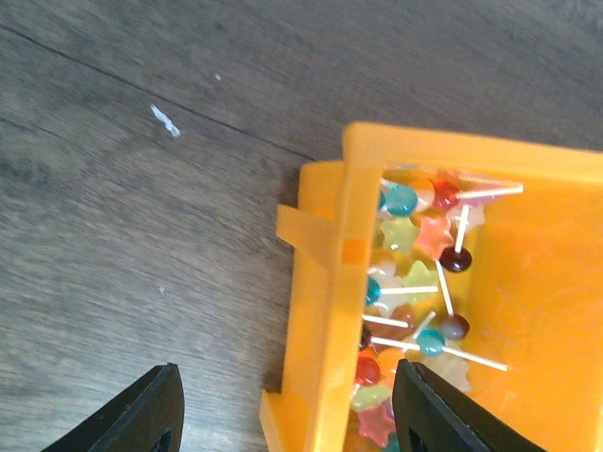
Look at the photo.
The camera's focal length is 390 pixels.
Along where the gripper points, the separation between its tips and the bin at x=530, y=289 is 7.7 cm.
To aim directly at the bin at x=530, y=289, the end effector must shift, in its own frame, down.
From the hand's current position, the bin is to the right.
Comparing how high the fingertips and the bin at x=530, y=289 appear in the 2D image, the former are lower.
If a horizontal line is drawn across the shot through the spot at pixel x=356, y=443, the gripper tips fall above it.
